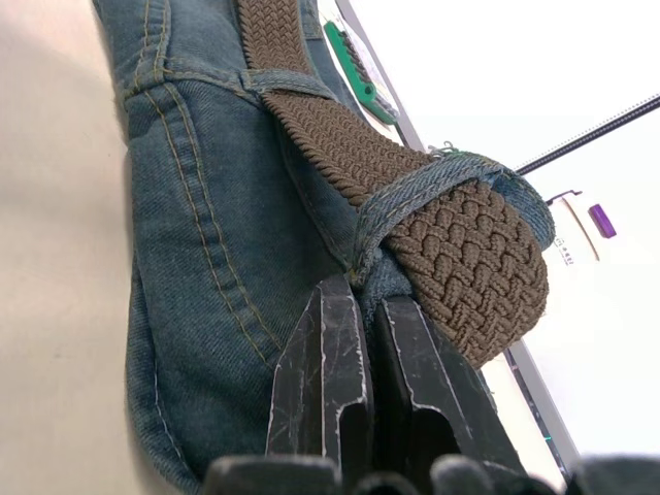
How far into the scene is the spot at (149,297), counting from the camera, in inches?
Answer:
It's about 4.9 in away.
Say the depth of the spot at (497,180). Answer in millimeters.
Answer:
The depth is 105 mm.
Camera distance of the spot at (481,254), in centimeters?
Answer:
The camera is 9.5 cm from the spot at (481,254).
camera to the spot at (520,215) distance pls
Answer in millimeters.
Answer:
Estimated at 104 mm.
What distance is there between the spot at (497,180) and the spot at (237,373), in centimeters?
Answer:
I'd say 8.5 cm.
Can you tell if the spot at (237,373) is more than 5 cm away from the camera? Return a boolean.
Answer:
True
